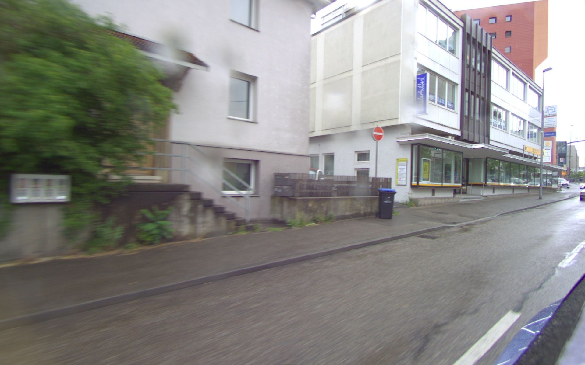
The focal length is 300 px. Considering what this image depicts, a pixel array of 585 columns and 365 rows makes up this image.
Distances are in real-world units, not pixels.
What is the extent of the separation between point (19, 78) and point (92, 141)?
5.58 ft

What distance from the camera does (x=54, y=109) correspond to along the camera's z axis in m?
3.80

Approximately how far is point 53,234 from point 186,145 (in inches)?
114

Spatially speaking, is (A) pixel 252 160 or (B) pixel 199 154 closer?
(B) pixel 199 154

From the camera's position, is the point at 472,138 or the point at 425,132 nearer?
the point at 425,132

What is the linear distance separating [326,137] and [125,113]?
16.6 m

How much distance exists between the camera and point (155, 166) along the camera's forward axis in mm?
7971

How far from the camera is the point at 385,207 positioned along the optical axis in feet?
35.3

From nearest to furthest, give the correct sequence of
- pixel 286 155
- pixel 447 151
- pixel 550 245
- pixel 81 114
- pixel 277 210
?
pixel 81 114 < pixel 550 245 < pixel 277 210 < pixel 286 155 < pixel 447 151

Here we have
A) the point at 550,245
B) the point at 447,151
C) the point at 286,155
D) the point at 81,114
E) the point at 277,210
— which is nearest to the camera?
the point at 81,114

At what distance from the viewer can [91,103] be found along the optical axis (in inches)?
199

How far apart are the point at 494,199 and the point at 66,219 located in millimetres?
23217

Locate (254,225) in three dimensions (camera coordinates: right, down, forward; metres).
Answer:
(-0.90, 1.18, 7.97)

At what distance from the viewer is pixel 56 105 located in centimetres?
383

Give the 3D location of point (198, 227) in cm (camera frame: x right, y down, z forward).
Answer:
(-206, 107, 695)

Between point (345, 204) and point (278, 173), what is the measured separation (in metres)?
2.49

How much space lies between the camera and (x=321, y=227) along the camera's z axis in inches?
343

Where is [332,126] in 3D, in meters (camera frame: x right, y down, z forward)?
(2.86, -3.29, 19.70)

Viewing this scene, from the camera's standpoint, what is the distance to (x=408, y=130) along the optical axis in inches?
634

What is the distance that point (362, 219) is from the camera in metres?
10.2

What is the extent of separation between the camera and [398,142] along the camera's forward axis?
652 inches

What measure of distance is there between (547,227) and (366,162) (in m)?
9.50

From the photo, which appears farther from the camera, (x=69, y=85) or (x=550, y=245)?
(x=550, y=245)
